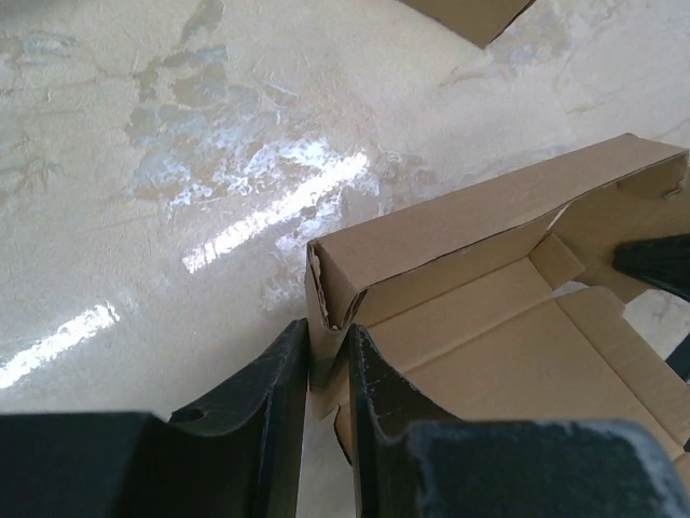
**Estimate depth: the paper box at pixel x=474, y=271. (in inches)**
7.9

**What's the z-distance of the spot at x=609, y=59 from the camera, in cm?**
30.0

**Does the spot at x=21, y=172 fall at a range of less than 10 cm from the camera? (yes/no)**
no

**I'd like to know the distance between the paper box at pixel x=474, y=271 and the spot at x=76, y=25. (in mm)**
223

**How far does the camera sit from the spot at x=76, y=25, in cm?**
19.8

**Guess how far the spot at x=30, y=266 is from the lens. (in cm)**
18.3

